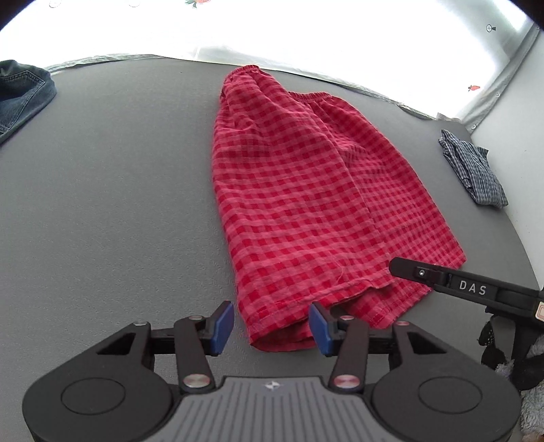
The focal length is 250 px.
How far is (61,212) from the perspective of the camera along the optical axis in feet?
0.63

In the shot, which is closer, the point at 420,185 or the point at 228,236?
the point at 228,236

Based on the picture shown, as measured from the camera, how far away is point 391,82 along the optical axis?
0.53 meters

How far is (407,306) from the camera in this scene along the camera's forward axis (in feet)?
0.83

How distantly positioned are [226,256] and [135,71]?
0.42 metres

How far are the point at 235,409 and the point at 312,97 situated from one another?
46.5 centimetres

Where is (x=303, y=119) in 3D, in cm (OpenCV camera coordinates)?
(4.2, -16.4, 29.3)

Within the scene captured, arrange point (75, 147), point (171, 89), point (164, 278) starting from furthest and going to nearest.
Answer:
point (171, 89) → point (75, 147) → point (164, 278)

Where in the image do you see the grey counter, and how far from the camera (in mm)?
(112, 204), 215 mm

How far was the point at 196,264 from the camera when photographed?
215 millimetres

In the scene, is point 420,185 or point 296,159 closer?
point 296,159

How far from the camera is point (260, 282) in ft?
0.64

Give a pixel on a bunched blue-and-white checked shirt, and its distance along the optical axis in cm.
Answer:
(473,170), 48.6 cm

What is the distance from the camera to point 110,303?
0.17 meters

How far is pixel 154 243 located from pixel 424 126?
2.650ft

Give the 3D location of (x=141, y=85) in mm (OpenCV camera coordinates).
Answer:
(-217, -276, 324)

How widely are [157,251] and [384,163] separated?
0.37 meters

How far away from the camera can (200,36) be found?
0.36 metres

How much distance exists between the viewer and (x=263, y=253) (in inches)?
8.45
